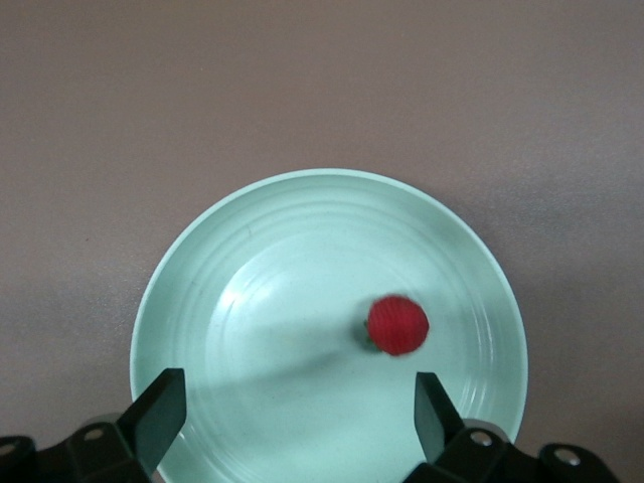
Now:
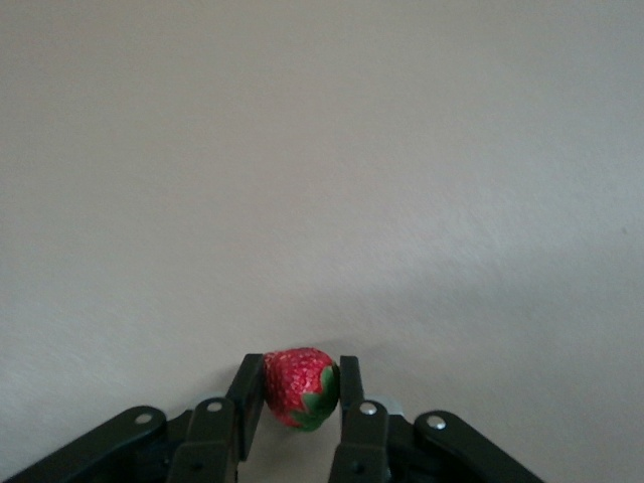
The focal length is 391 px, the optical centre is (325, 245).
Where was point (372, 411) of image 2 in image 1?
on the gripper
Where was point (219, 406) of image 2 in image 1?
on the gripper
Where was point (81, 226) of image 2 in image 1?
[626, 252]
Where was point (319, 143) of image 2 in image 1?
out of view
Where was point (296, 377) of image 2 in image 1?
out of view
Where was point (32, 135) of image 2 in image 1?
[582, 168]
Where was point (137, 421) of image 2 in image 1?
on the gripper
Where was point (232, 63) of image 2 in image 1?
out of view
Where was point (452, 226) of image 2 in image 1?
out of view
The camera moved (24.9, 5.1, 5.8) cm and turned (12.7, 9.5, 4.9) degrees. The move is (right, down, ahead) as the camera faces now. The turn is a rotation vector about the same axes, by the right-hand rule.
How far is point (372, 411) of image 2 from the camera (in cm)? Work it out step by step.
In image 1: it moves with the camera, so can't triangulate
Estimated depth ≈ 11.7 cm
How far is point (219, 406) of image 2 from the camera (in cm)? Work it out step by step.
In image 1: it moves with the camera, so can't triangulate
Estimated depth ≈ 11.8 cm
